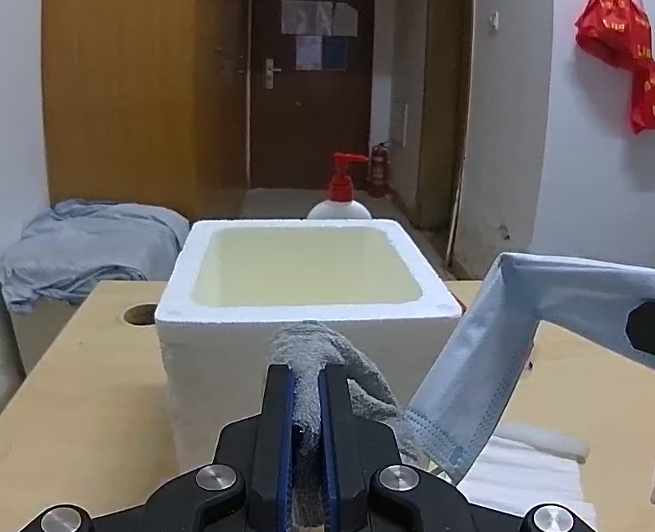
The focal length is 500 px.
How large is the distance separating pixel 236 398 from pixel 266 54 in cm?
409.5

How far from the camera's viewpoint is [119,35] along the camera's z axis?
4.970 ft

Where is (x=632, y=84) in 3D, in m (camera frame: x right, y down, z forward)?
(1.204, -0.693, 1.601)

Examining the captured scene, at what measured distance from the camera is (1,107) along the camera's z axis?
1274 millimetres

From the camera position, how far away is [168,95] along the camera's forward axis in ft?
5.302

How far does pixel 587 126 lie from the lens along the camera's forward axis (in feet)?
5.472

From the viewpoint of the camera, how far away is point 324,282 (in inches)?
17.04

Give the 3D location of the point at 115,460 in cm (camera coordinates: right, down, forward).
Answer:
(-16.9, 16.0, 35.8)

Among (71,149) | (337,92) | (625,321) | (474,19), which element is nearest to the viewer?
(625,321)

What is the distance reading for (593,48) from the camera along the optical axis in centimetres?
151.2

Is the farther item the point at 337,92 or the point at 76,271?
the point at 337,92

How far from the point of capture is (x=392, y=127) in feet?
13.274

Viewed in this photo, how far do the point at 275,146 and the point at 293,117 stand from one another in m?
0.297

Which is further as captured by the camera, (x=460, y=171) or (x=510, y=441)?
(x=460, y=171)

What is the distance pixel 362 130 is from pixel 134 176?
282.5cm

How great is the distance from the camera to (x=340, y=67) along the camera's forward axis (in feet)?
13.143

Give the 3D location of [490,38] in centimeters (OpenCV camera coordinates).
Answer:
(77.1, -105.0, 207.5)

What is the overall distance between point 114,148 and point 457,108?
2.070 m

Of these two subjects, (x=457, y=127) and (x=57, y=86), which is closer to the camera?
(x=57, y=86)

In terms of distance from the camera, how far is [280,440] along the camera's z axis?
0.301ft

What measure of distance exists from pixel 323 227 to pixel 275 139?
3930 mm

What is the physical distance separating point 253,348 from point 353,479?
0.192 m

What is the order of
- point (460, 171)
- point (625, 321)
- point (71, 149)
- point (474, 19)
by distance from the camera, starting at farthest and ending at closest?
point (460, 171) > point (474, 19) > point (71, 149) > point (625, 321)
